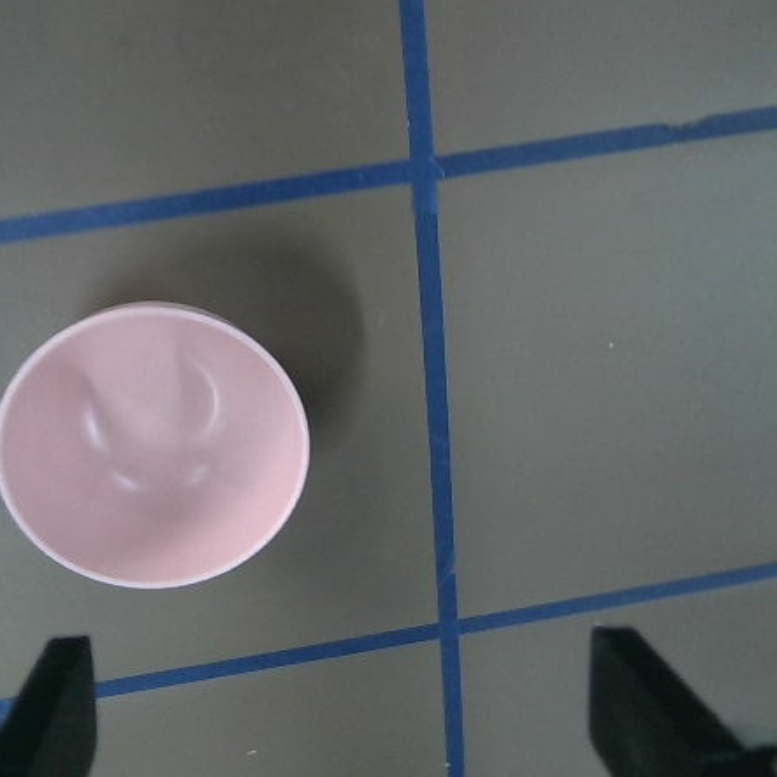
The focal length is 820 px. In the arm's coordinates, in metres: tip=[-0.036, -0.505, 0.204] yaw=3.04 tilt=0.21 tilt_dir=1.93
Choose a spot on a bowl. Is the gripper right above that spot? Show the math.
Bowl: at (148, 445)
Spot straight below the gripper: (267, 386)
Gap right in the image ≈ -0.051 m
Gap up in the image ≈ -0.038 m
Image right, in the arm's axes = (cos(yaw), sin(yaw)) = (cos(3.04), sin(3.04)) = (-0.995, 0.101)
Image up, in the arm's axes = (-sin(yaw), cos(yaw)) = (-0.101, -0.995)
Move = gap right × image right + gap up × image up = -0.051 × (-0.995, 0.101) + (-0.038) × (-0.101, -0.995) = (0.055, 0.033) m
New position = tip + move = (-0.036, -0.505) + (0.055, 0.033) = (0.019, -0.472) m
Length of the move = √(0.055² + 0.033²) = 0.064 m
Lined up (within 0.02 m)? 0.064 ≥ 0.02, so no
